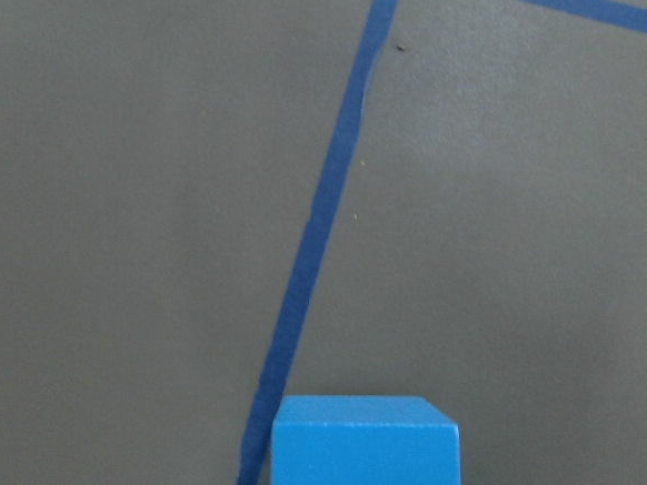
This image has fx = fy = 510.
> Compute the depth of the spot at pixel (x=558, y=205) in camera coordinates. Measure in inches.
about 7.9 inches
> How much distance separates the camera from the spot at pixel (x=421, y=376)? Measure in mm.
about 192 millimeters
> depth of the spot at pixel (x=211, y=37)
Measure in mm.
about 208 millimeters
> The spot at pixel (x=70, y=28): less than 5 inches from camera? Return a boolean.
false
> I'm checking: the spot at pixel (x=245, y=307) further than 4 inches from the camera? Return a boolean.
true
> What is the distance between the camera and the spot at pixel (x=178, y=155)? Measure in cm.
about 20.2 centimeters
